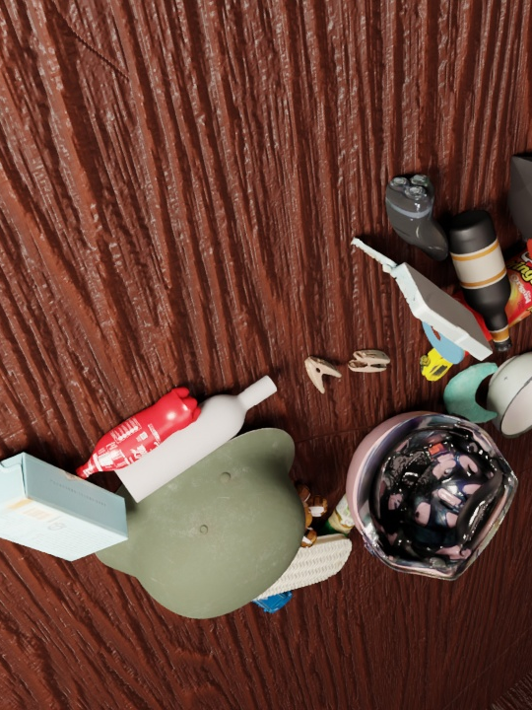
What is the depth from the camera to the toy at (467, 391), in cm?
136.9
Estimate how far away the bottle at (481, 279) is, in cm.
111.4
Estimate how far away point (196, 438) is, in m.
0.979
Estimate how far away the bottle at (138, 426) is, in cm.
95.3
